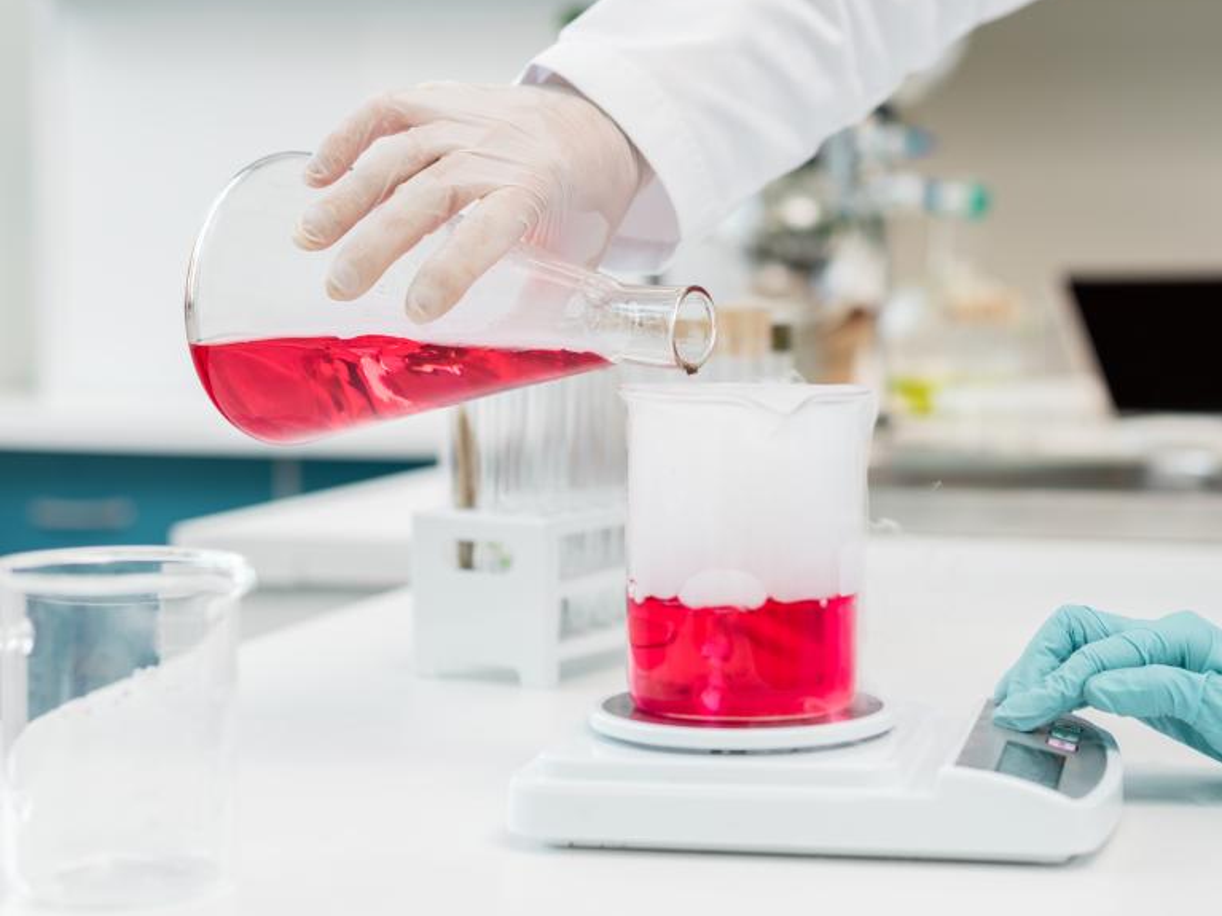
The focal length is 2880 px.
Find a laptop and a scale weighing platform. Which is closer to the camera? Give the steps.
Laptop: at (1176, 346), depth ~ 319.1 cm
Scale weighing platform: at (826, 789), depth ~ 113.1 cm
Comparison: 113.1 < 319.1
Answer: scale weighing platform
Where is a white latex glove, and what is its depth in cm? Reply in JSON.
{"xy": [461, 169], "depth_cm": 126.3}
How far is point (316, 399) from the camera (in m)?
1.22
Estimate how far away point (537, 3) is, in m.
3.73
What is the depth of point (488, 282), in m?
1.22
